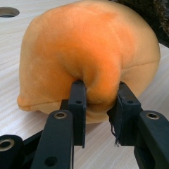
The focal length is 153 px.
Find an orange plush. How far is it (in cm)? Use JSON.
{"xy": [90, 53], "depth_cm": 8.4}
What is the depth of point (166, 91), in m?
0.230
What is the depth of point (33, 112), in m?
0.169
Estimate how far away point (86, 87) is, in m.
0.093
